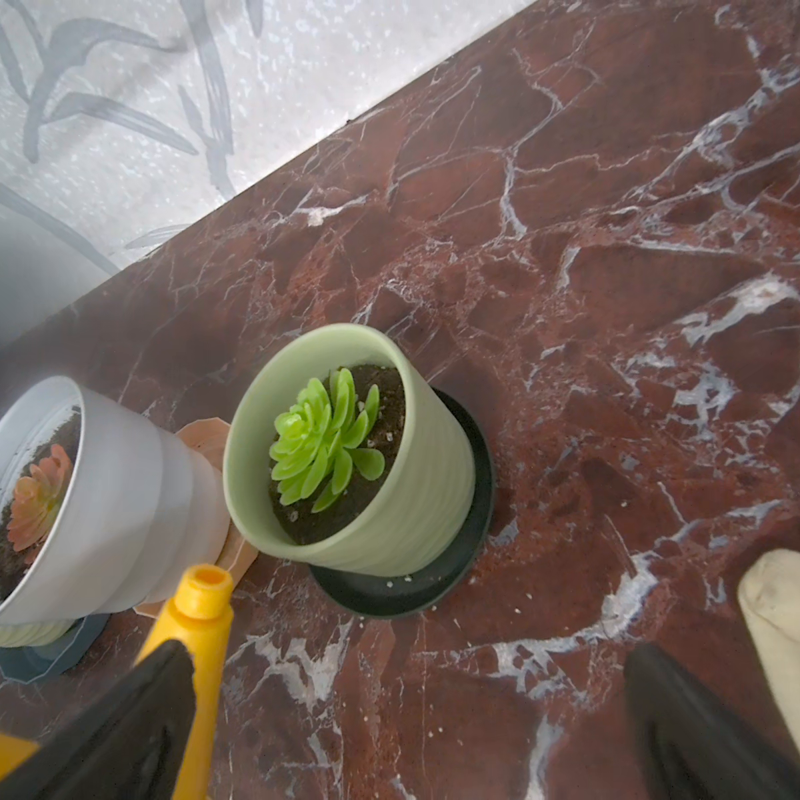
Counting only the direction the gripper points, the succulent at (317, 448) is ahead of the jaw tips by 0.114 m.
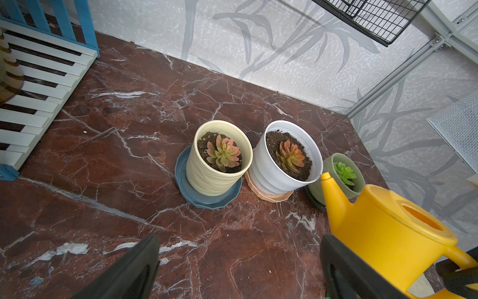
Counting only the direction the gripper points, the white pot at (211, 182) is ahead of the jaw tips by 0.154 m.
